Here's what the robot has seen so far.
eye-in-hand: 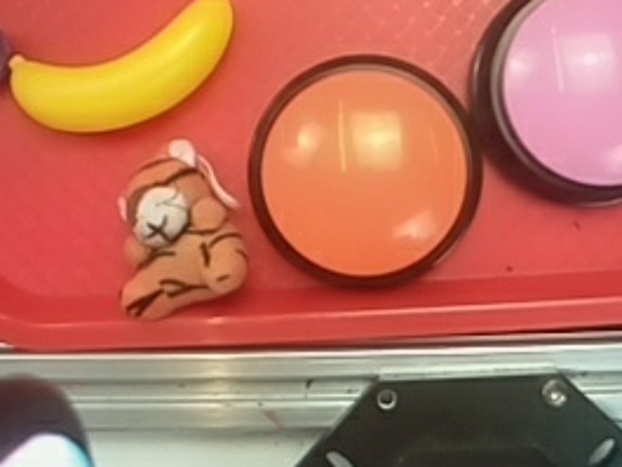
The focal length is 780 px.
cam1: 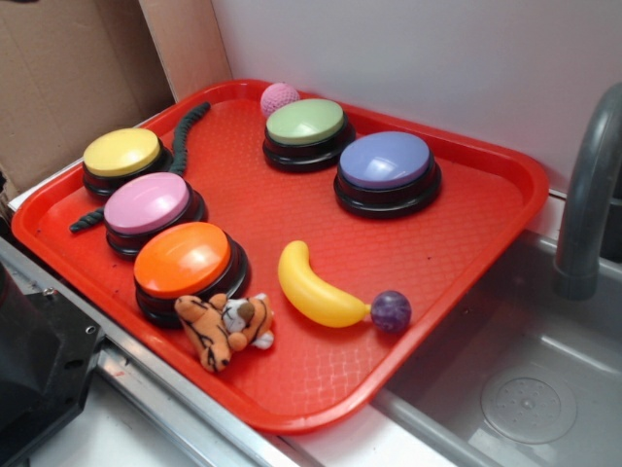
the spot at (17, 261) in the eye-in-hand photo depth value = 30.8 centimeters
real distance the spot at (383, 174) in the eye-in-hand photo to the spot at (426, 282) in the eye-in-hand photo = 5.0 centimeters
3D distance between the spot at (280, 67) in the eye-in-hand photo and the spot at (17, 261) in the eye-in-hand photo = 12.5 centimeters
